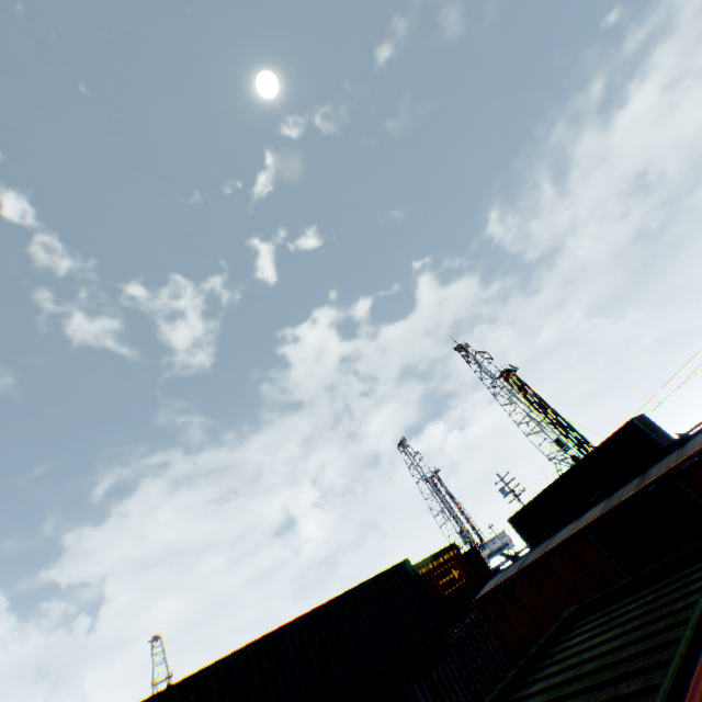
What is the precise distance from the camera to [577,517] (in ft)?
35.0

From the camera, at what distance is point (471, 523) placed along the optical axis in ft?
246

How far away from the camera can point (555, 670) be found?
11.8 feet

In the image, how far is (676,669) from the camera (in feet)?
6.57

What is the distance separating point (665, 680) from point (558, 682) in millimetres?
1842

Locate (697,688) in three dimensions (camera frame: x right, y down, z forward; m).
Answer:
(1.72, 1.68, 1.75)

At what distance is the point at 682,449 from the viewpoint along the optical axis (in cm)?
838

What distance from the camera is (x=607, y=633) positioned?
3594 millimetres

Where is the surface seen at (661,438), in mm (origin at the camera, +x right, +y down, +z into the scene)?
(18674, 5237, 21078)

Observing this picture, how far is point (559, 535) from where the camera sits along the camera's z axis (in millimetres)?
10383

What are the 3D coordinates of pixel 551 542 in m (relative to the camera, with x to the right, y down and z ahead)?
(6.00, 5.74, 10.52)

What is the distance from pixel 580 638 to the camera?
396cm

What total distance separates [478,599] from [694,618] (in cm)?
1170

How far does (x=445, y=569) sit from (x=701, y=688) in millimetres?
19996

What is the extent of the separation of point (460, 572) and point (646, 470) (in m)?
13.2

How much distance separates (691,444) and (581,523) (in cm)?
336

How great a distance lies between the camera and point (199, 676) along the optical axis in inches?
398

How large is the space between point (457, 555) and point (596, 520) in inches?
500
